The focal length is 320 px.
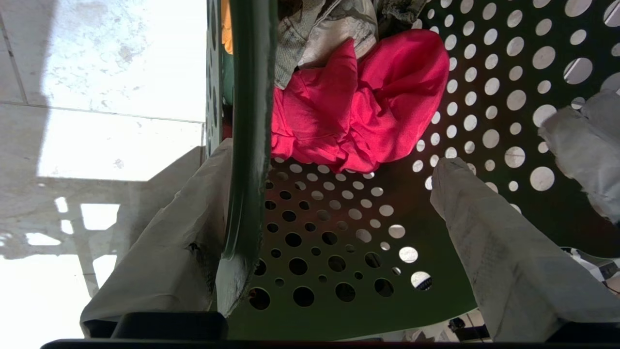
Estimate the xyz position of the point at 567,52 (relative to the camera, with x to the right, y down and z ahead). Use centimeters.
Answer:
(19.4, -9.4, 23.5)

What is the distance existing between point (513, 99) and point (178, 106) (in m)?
0.395

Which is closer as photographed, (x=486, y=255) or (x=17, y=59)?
(x=486, y=255)

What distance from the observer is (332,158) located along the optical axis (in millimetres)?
348

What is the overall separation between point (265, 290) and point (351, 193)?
0.158 m

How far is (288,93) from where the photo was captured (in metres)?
0.327

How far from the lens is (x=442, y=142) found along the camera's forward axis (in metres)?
0.347

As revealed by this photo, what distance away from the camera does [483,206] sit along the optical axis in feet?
0.322

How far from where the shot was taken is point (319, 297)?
0.266 m

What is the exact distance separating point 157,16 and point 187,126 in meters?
0.145

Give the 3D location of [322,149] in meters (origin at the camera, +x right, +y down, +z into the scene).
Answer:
(0.014, -0.030, 0.331)

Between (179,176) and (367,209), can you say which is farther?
(179,176)

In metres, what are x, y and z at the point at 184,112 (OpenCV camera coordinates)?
(-0.176, -0.092, 0.445)

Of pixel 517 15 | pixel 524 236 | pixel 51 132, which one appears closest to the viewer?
pixel 524 236

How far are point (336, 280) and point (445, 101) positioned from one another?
22.4cm

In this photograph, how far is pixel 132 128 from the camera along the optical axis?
43.7cm

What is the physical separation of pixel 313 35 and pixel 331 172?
0.504 feet

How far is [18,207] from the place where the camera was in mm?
469

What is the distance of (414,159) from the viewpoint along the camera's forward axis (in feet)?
1.243

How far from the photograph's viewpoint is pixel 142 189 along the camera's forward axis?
0.503 metres

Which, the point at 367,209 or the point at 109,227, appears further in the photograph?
the point at 109,227

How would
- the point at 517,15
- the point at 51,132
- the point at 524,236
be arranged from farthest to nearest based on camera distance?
the point at 51,132, the point at 517,15, the point at 524,236

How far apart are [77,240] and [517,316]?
643mm
